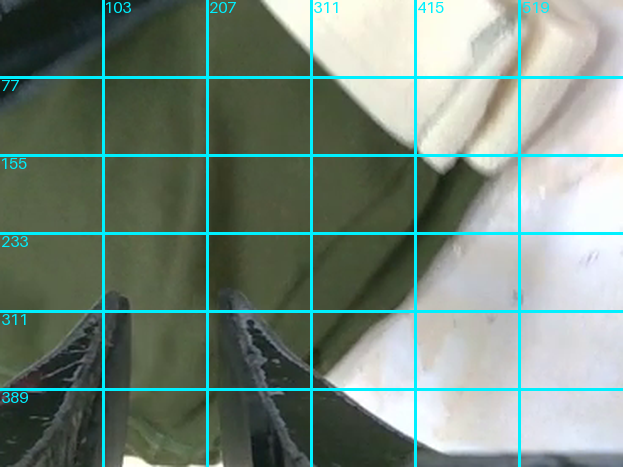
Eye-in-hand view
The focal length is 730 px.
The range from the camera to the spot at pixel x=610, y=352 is 18 cm.
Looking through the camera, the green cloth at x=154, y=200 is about 21 cm away.
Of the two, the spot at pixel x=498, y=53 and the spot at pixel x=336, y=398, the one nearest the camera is the spot at pixel x=336, y=398.
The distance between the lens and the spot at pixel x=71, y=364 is 10 cm.
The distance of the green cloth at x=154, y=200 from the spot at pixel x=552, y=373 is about 11 cm.
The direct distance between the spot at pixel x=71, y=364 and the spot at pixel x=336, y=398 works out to 4 cm.
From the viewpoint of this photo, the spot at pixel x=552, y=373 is 18 cm away.
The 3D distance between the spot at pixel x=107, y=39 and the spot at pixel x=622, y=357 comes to 14 cm.
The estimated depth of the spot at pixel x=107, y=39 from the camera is 18 cm.
